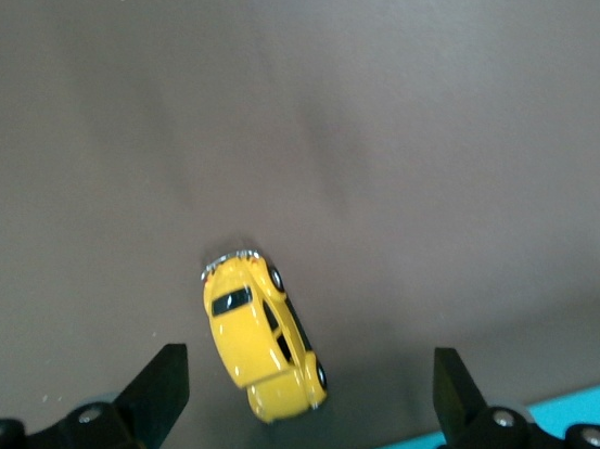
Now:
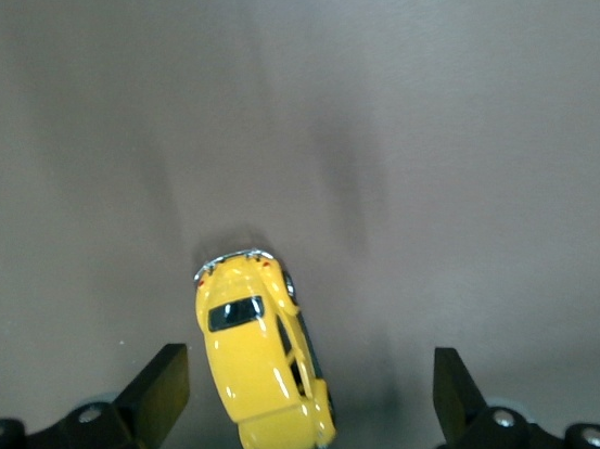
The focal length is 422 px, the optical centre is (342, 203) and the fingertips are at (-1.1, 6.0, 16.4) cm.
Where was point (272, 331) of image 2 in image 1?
[260, 313]
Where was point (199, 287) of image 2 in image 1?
[205, 285]
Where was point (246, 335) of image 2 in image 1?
[241, 318]
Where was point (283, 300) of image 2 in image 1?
[270, 289]
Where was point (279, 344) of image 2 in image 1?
[266, 323]
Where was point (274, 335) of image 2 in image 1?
[262, 316]
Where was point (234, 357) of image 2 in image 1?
[235, 337]
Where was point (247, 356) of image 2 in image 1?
[244, 335]
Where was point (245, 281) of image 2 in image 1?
[238, 276]
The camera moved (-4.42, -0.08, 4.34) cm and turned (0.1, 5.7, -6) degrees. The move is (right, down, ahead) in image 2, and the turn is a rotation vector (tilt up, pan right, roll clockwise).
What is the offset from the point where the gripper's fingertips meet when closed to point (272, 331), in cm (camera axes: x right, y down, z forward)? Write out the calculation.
Same point in image 1: (260, 313)
Lens distortion: small
Without the rotation = (260, 313) rotated by (-0.1, -5.7, 6) degrees = (204, 305)
Parallax in x = 204 - 272 = -68 px
Pixels from centre = 204 - 342 = -138 px
Depth = (focal length * move right - pixels from centre * move ahead) / parallax = (422 * (-4.42) - (-138) * 4.34) / (-68) = (-1865.24 - (-598.92)) / (-68) = -1266.32 / (-68) = 18.6 cm
Right of the camera = (x - centre x) * depth / focal length = (272 - 342) * 18.6 / 422 = -3.1 cm
Down from the camera = (y - centre y) * depth / focal length = (331 - 203) * 18.6 / 422 = 5.6 cm
Offset = (right, down, depth) - fingertips = (-3.1, 5.6, 18.6) - (-1.1, 6.0, 16.4) = (-2.0, -0.4, 2.2) cm
Between the fingers? no
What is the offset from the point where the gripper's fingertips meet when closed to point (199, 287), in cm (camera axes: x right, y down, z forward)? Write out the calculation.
Same point in image 1: (205, 285)
Lens distortion: small
Without the rotation = (205, 285) rotated by (-0.1, -5.7, 6) degrees = (149, 271)
Parallax in x = 149 - 199 = -50 px
Pixels from centre = 149 - 342 = -193 px
Depth = (focal length * move right - pixels from centre * move ahead) / parallax = (422 * (-4.42) - (-193) * 4.34) / (-50) = (-1865.24 - (-837.62)) / (-50) = -1027.62 / (-50) = 20.6 cm
Right of the camera = (x - centre x) * depth / focal length = (199 - 342) * 20.6 / 422 = -7.0 cm
Down from the camera = (y - centre y) * depth / focal length = (287 - 203) * 20.6 / 422 = 4.1 cm
Offset = (right, down, depth) - fingertips = (-7.0, 4.1, 20.6) - (-1.1, 6.0, 16.4) = (-5.9, -1.9, 4.2) cm
Between the fingers? no
